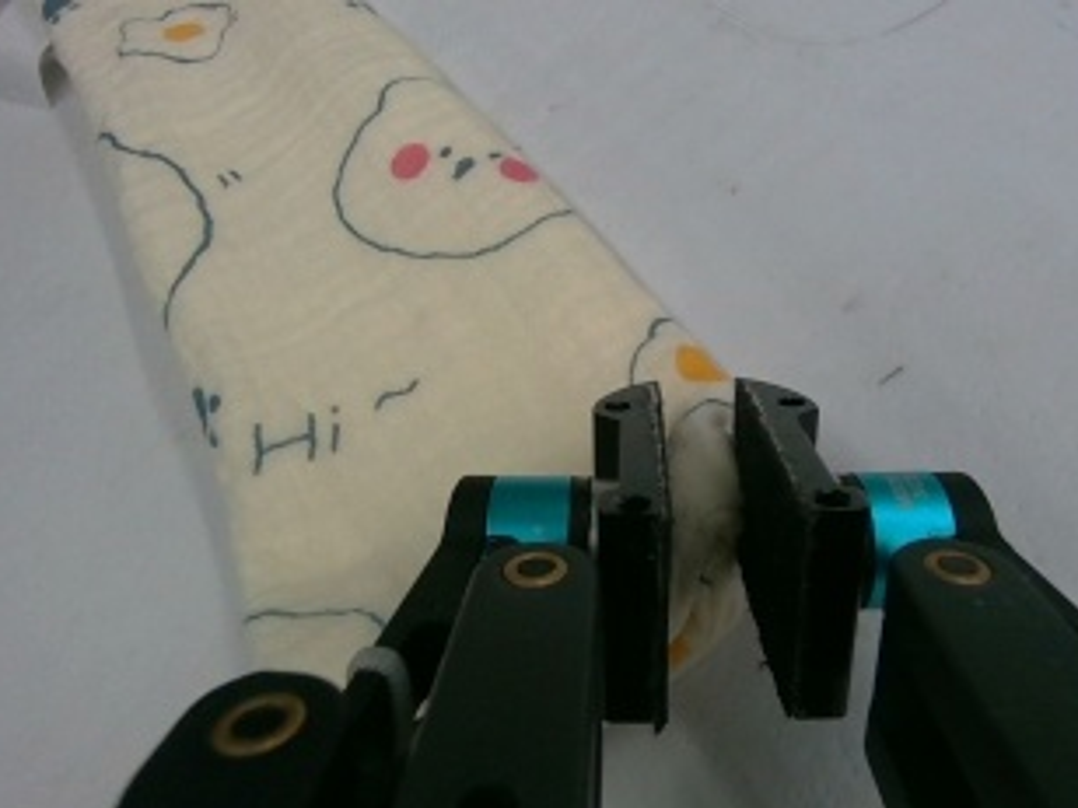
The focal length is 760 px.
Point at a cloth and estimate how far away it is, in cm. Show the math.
Location: (411, 320)
Opposite edges: (191, 389), (606, 251)
Size in the image = sqrt((606 - 191)**2 + (389 - 251)**2) = 437 px
Physical size ~ 8.4 cm
Distance from the camera = focal length * physical size / size in the image = 760 * 8.4 / 437 = 14.6 cm
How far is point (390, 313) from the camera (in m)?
0.140
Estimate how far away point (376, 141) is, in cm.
16.6
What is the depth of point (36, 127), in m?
0.223
